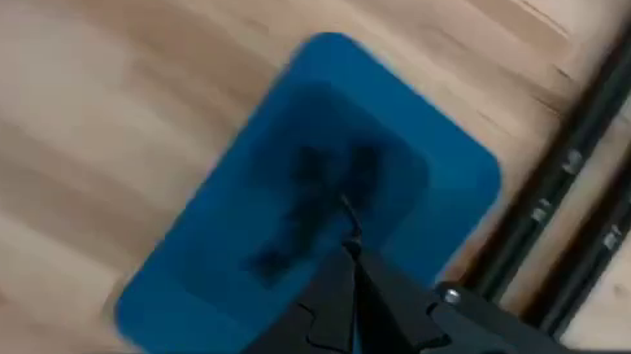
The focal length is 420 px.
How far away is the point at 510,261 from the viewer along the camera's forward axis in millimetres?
274

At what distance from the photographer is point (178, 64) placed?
0.845 ft

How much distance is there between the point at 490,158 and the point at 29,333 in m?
0.298

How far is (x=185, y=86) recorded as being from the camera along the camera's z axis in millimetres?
259

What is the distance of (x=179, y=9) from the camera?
25.5cm

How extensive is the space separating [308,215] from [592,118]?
0.194 m

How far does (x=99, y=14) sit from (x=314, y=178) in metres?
0.161

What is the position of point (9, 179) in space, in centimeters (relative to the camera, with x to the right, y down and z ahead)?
(-18.6, 0.2, 25.5)

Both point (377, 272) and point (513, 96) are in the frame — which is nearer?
point (377, 272)

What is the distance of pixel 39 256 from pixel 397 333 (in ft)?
0.889

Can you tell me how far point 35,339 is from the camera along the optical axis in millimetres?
265

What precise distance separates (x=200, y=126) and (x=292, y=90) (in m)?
0.061

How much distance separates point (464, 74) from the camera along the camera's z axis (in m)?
0.273

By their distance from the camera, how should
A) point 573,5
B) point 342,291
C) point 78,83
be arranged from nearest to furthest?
1. point 342,291
2. point 78,83
3. point 573,5

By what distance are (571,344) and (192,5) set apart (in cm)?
33.7

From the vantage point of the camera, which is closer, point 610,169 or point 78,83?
point 78,83

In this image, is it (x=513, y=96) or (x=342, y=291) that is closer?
(x=342, y=291)

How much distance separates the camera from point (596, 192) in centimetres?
28.0

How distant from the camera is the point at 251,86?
26.3cm

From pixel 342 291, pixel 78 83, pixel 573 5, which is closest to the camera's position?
pixel 342 291

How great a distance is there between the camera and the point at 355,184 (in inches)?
10.78

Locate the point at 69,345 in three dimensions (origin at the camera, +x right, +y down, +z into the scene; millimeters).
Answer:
(-160, 109, 268)

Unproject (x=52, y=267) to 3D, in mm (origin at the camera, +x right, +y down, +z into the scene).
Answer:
(-166, 57, 262)
